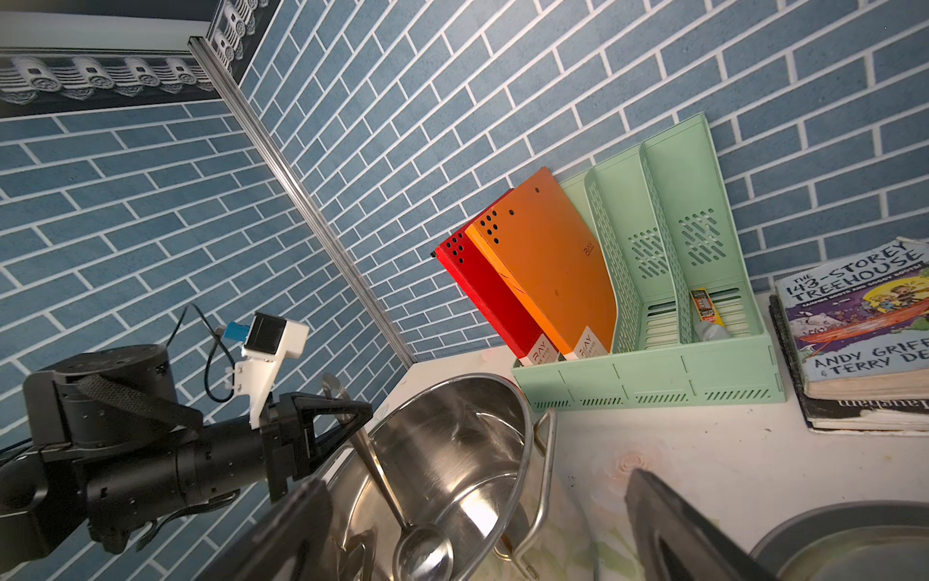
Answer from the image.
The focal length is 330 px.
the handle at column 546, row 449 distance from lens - 263 mm
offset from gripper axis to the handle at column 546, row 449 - right 61 mm, down 129 mm
